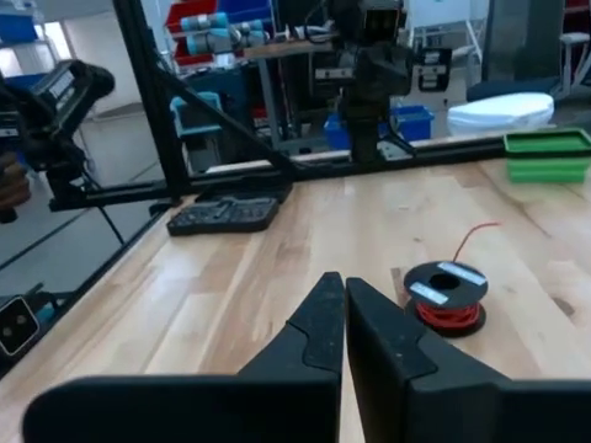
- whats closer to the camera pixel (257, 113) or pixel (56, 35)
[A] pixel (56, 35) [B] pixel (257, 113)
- [B] pixel (257, 113)
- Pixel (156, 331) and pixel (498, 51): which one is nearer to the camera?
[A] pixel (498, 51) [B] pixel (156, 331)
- [B] pixel (156, 331)
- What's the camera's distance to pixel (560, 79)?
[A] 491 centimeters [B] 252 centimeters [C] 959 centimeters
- [B] 252 centimeters
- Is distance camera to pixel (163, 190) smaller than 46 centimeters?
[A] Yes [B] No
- [B] No
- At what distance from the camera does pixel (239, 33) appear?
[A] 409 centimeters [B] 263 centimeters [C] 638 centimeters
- [B] 263 centimeters
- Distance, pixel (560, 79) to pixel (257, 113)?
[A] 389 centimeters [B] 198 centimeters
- [B] 198 centimeters
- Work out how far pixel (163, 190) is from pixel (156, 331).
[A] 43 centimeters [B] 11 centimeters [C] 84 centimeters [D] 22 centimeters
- [A] 43 centimeters
